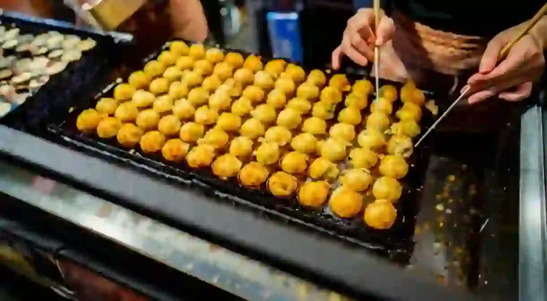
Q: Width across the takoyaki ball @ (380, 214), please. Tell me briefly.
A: From the image, the width of the takoyaki ball @ (380, 214) is estimated at 42 mm.
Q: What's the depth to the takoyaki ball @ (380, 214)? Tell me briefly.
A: In this image, the depth of the takoyaki ball @ (380, 214) is roughly 973 mm.
